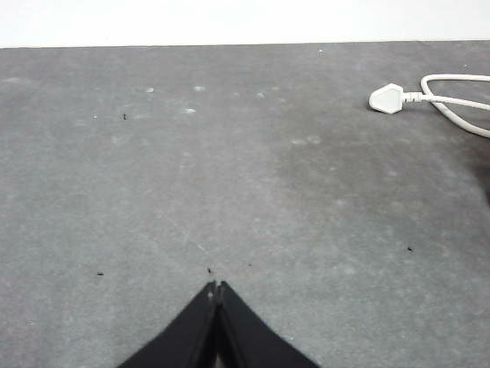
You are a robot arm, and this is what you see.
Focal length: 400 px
What is the depth value of the white plug at (x=385, y=99)? Use cm. Leave out the unit.
46.8

Can I get the width of the white plug at (x=385, y=99)? Use cm. Leave out the unit.
3.5

